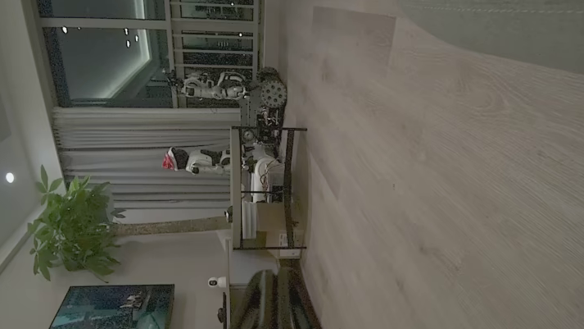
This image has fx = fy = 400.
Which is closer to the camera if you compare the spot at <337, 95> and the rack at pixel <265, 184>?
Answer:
the spot at <337, 95>
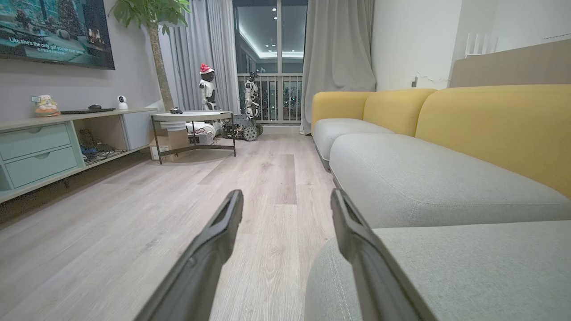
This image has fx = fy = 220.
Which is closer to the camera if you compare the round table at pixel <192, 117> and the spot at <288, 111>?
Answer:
the round table at pixel <192, 117>
